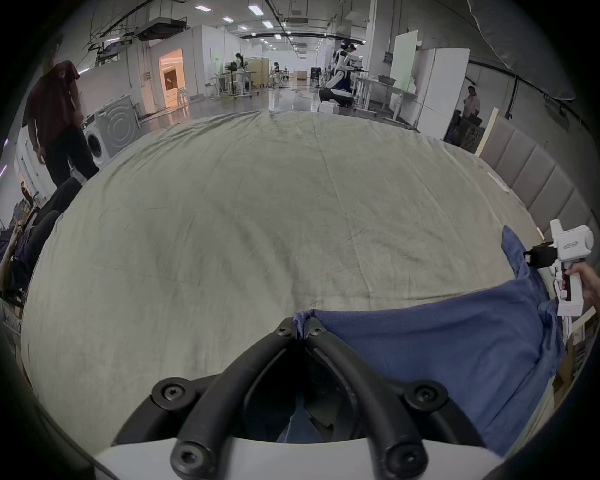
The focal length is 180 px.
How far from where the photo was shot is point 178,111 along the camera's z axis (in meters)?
3.454

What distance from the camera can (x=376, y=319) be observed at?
141 mm

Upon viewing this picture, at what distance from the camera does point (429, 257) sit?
20.1 centimetres

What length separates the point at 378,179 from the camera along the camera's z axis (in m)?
0.308

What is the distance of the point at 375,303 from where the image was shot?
16.3 centimetres

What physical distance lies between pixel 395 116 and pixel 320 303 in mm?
4073

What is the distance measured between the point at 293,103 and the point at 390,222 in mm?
3961

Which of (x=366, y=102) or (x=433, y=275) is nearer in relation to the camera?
(x=433, y=275)

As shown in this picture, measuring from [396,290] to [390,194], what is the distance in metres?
0.180

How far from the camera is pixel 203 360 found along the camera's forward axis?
119 millimetres

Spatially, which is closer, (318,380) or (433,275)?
(318,380)

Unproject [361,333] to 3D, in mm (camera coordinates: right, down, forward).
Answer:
(53, 81, 136)

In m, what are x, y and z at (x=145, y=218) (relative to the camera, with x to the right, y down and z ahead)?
(-0.252, -0.036, 0.222)

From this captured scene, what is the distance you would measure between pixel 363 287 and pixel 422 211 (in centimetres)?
19.4

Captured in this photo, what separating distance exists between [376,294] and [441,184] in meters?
0.366

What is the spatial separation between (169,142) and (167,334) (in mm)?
605

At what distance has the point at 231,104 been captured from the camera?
320.0 cm

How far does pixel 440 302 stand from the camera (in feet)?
0.500

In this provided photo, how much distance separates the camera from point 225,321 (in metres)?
0.145

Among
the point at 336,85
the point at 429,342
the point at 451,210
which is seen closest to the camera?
the point at 429,342

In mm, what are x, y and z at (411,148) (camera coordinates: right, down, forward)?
(365, -300, 466)

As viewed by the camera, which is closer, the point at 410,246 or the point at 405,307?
the point at 405,307

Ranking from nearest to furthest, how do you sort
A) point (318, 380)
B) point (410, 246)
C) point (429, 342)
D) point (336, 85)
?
point (318, 380) → point (429, 342) → point (410, 246) → point (336, 85)
